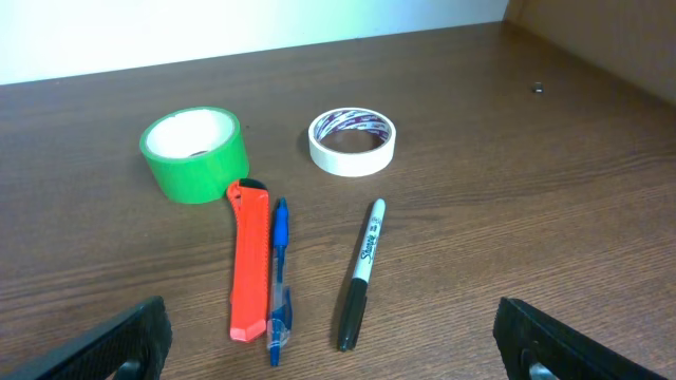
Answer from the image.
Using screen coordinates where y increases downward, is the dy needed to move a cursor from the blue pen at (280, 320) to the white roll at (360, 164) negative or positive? negative
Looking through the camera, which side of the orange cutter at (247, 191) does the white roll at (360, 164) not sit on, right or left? left
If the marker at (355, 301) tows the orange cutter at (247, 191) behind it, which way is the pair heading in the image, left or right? right
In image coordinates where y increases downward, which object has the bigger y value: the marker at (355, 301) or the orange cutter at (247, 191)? the marker
